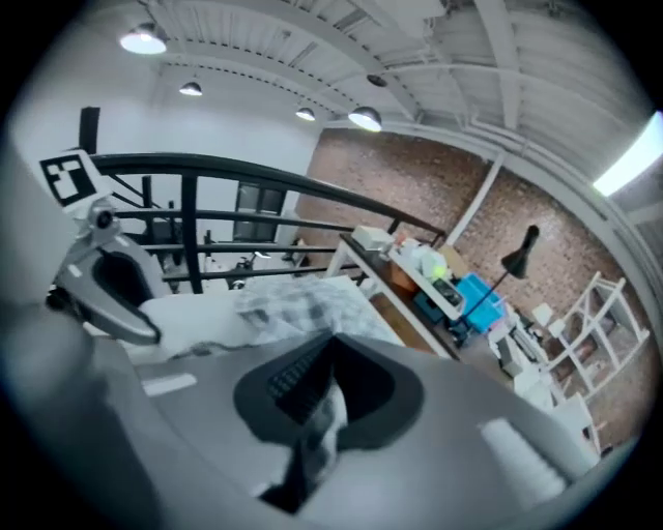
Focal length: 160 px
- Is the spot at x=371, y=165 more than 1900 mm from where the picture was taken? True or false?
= true
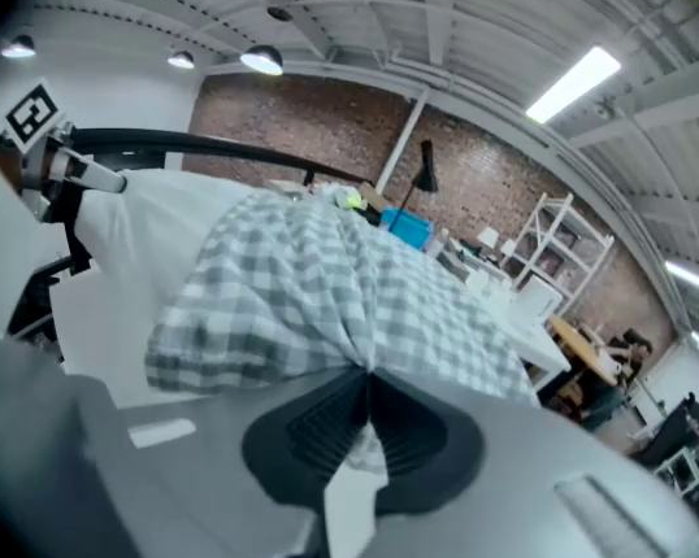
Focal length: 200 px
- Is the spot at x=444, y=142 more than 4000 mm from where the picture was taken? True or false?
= false
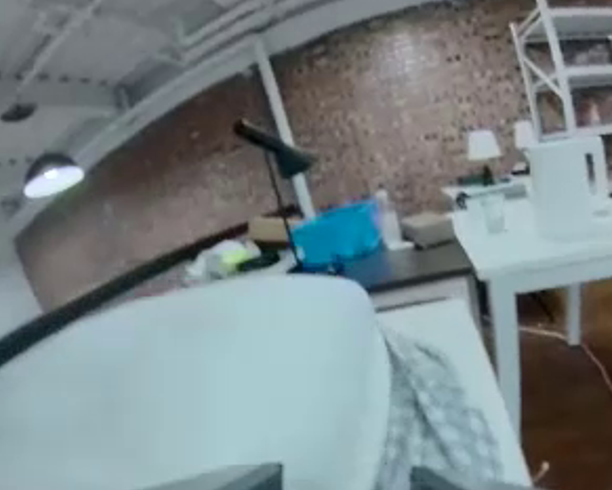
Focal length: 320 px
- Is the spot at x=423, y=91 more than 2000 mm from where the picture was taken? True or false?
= true
